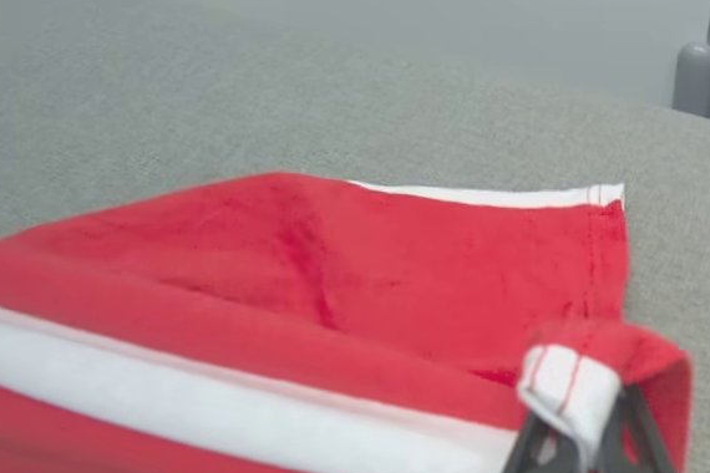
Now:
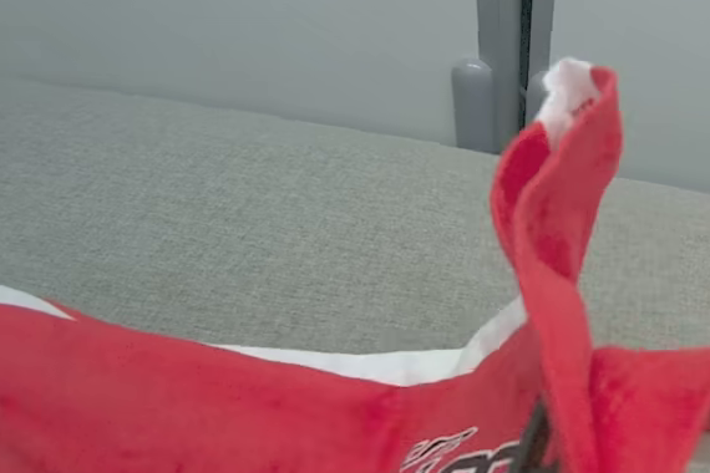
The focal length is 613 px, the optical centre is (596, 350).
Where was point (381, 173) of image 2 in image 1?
[630, 127]
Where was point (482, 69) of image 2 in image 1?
[707, 52]
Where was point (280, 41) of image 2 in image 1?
[534, 21]
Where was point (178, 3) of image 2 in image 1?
out of view
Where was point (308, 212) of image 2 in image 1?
[573, 151]
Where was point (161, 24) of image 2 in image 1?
[439, 2]
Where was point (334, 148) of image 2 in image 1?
[592, 105]
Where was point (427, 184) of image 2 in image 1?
[668, 139]
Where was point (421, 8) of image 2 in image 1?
out of view
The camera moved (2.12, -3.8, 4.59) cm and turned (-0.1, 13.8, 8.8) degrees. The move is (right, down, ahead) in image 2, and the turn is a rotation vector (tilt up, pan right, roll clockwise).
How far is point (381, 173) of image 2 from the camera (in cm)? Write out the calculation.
In image 1: (630, 127)
Lens distortion: small
Without the rotation = (630, 127) rotated by (0.1, -13.8, -8.8) degrees = (446, 130)
Parallax in x = 446 - 381 = 65 px
Pixels from centre = 446 - 596 = -150 px
Depth = (focal length * move right - pixels from centre * move ahead) / parallax = (613 * 2.12 - (-150) * 4.59) / 65 = (1299.56 - (-688.5)) / 65 = 1988.06 / 65 = 30.6 cm
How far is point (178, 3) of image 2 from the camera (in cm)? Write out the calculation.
In image 1: out of view, so can't triangulate
Estimated depth: about 53.6 cm
